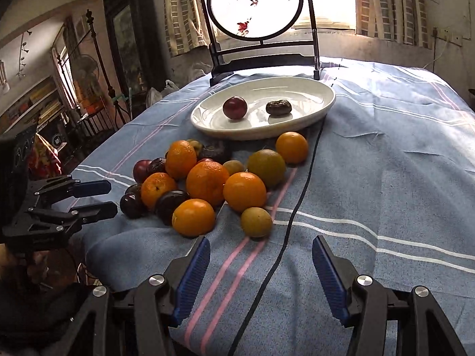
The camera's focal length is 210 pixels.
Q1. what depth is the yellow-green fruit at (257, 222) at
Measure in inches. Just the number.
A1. 6.5

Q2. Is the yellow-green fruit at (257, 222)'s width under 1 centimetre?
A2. no

